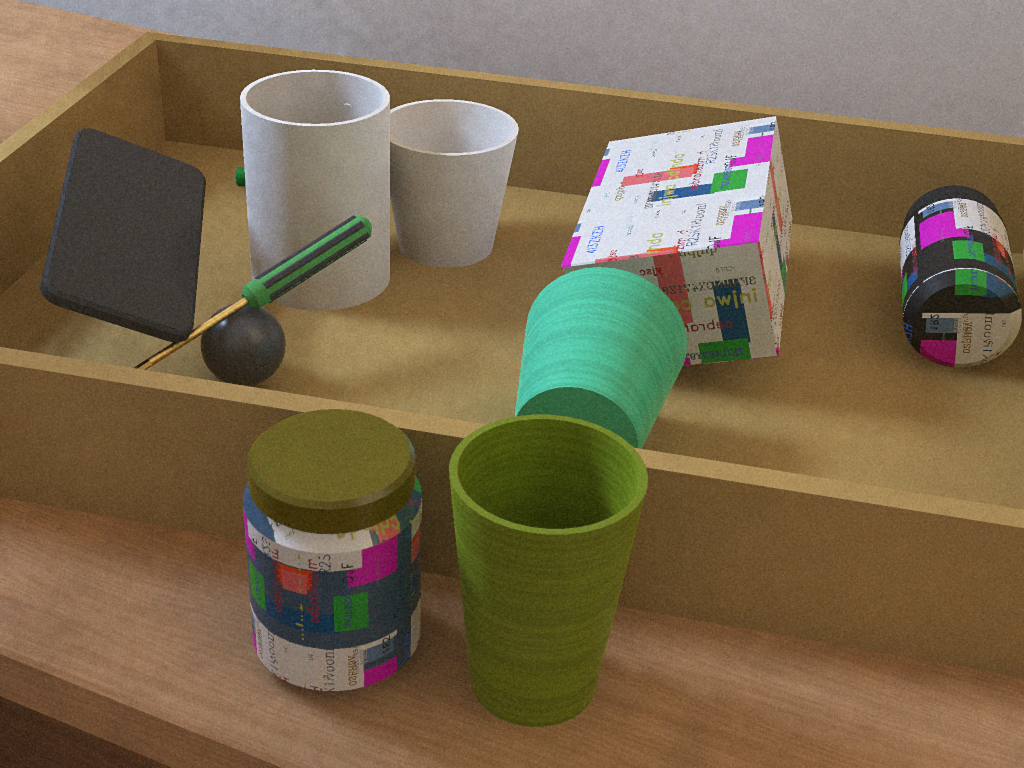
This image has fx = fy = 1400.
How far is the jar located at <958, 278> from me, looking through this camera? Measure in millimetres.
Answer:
738 millimetres
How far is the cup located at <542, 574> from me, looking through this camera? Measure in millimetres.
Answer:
487 millimetres
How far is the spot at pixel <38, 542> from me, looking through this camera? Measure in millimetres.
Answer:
618 millimetres
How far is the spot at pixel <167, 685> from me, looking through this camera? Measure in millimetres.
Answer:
550 millimetres
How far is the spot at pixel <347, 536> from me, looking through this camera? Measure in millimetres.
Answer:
508 millimetres
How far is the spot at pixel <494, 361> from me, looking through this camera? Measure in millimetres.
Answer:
754 millimetres
